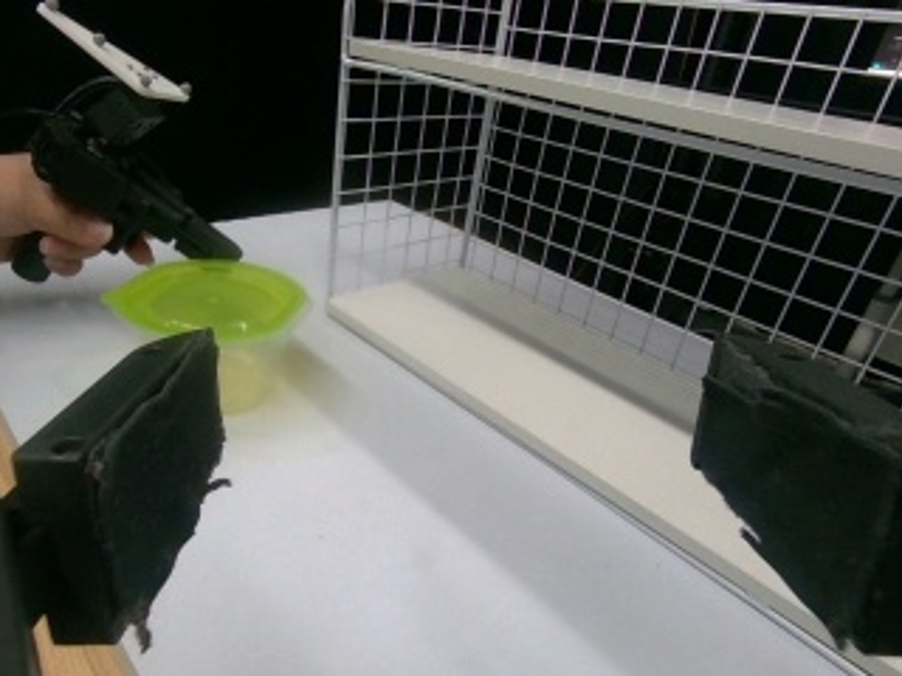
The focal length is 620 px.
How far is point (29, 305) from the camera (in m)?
0.444
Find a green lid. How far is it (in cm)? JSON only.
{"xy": [238, 299], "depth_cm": 36.0}
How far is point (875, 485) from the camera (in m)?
0.064
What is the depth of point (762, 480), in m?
0.081
